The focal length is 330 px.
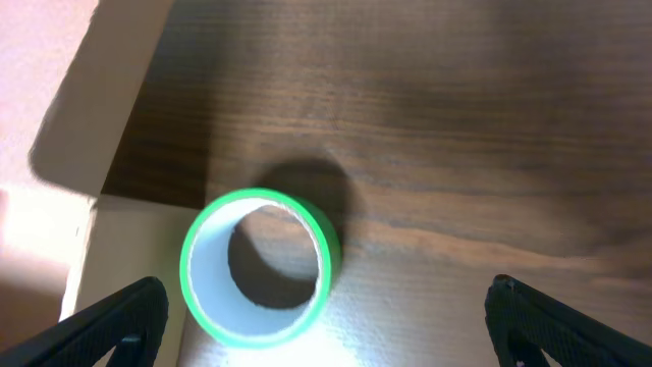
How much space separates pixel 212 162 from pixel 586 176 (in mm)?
251

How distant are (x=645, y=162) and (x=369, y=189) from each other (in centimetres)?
16.8

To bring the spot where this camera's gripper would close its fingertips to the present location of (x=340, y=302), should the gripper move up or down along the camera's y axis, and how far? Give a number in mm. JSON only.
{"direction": "down", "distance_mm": 46}

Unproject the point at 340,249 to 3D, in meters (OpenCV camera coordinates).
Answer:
(0.012, 0.046, 0.225)

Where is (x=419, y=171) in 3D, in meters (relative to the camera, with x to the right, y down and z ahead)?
(0.065, -0.007, 0.222)

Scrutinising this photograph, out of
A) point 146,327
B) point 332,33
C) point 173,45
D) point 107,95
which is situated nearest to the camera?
point 146,327

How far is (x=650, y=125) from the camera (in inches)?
7.93

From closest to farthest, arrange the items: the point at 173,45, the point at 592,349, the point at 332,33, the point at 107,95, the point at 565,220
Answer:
the point at 592,349 < the point at 107,95 < the point at 565,220 < the point at 332,33 < the point at 173,45

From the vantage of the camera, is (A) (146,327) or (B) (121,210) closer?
(A) (146,327)

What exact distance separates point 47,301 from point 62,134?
19.6 centimetres

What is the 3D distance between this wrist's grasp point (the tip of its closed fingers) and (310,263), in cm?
13.6

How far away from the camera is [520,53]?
0.713 ft

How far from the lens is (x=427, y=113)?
22.4cm

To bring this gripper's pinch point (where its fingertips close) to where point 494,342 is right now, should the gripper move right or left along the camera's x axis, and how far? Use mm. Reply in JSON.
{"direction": "right", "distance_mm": 48}

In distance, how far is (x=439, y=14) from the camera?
228 mm

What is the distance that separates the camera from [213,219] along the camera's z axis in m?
0.199

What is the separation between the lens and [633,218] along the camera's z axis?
0.652ft

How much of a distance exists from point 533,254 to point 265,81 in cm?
21.6

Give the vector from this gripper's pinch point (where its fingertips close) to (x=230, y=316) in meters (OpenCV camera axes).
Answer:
(-0.056, 0.047, 0.105)

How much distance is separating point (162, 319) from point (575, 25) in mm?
280

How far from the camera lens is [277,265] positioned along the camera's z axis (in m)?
0.232

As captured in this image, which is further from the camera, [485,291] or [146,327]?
[485,291]

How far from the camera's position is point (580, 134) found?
207 millimetres

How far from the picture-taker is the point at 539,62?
0.215m

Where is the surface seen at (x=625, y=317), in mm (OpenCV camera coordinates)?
(180, 81, 195)

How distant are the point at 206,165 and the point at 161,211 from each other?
0.060 metres

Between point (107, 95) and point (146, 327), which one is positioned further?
point (107, 95)
